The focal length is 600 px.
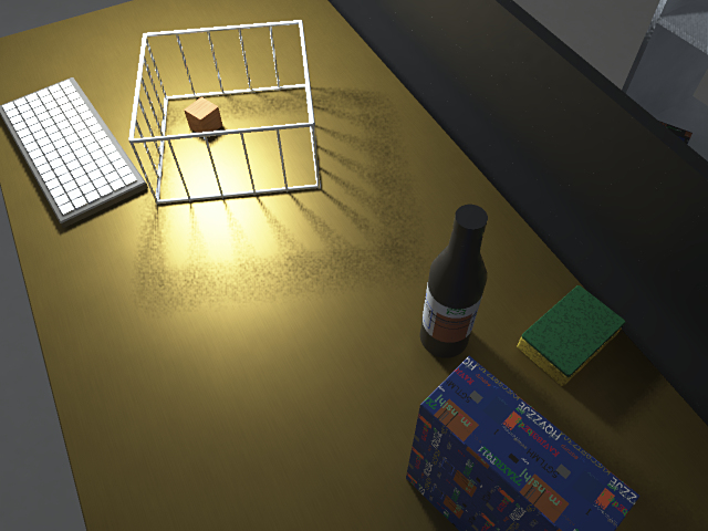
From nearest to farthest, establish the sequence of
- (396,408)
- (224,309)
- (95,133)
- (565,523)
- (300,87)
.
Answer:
1. (565,523)
2. (396,408)
3. (224,309)
4. (95,133)
5. (300,87)

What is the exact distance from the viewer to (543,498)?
43.5 centimetres

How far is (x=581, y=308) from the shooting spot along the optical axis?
2.387ft

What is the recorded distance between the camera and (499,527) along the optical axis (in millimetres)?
515

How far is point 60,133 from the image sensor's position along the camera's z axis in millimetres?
943

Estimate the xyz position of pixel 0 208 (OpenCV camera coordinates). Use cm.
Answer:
(-101.5, -16.4, 173.0)

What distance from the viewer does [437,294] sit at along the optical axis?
62.9 centimetres

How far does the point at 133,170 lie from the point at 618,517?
766 millimetres

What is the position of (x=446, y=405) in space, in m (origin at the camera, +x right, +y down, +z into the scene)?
(0.073, 0.111, 0.476)

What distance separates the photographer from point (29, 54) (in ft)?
3.551

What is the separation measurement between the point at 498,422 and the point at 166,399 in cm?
40.7

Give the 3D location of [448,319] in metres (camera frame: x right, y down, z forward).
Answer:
(0.102, 0.058, 0.652)

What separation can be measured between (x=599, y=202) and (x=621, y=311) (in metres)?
0.157

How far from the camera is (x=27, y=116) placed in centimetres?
96.2

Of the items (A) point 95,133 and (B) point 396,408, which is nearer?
(B) point 396,408

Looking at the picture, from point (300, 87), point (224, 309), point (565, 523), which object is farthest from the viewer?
point (300, 87)

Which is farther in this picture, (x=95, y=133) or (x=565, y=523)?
(x=95, y=133)

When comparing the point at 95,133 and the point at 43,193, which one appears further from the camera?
the point at 95,133

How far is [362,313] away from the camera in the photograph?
0.765 m

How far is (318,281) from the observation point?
31.24 inches

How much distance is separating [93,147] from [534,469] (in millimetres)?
785

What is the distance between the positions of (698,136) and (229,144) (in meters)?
1.090

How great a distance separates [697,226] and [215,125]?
0.688 m
